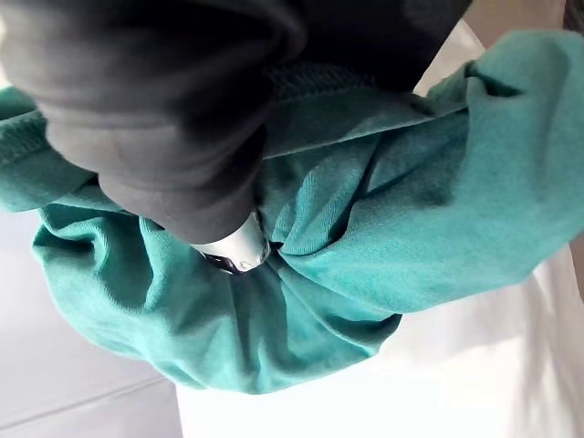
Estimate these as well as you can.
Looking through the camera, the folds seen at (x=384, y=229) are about 77 mm away.
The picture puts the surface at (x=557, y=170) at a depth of 61 mm.
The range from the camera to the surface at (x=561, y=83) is 61 mm.
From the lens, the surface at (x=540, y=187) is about 63 mm away.
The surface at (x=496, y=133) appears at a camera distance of 65 mm.
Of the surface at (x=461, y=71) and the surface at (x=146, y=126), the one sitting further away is the surface at (x=461, y=71).
